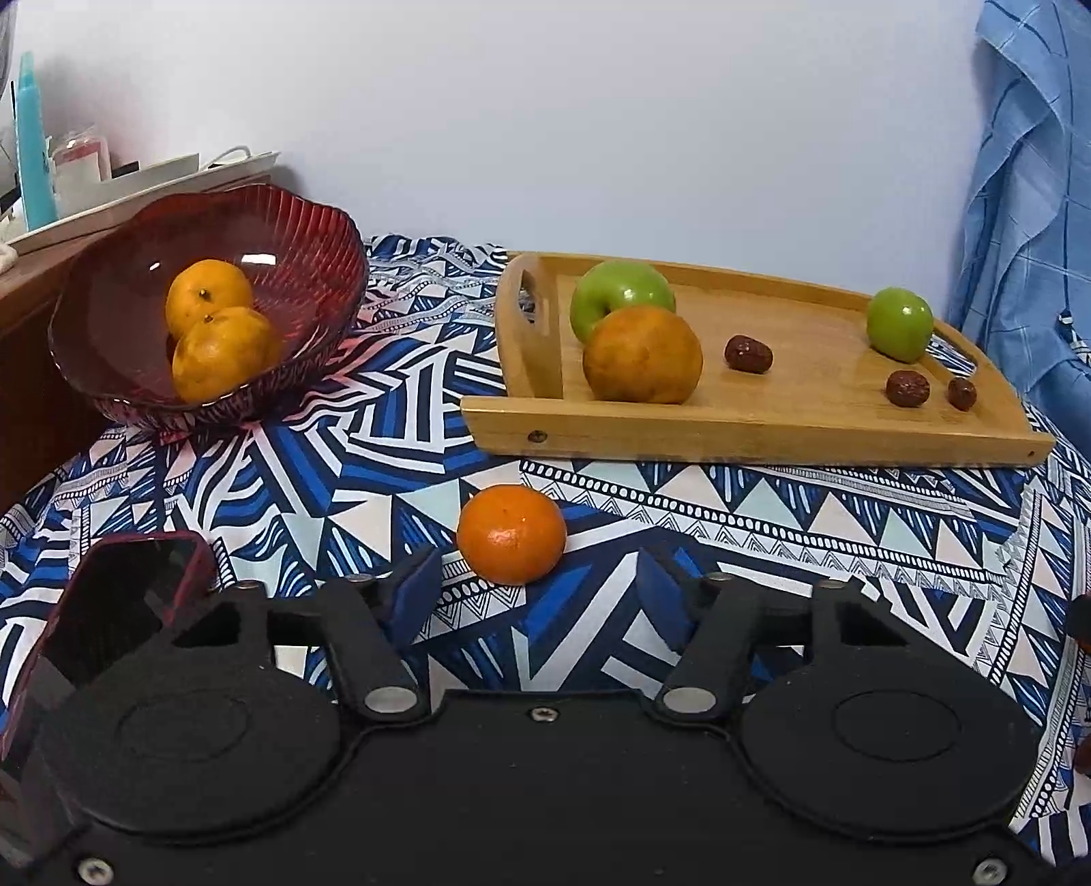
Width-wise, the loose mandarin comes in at 4 centimeters.
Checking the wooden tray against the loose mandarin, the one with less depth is the loose mandarin.
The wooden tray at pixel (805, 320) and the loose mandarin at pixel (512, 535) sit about 33 centimeters from each other.
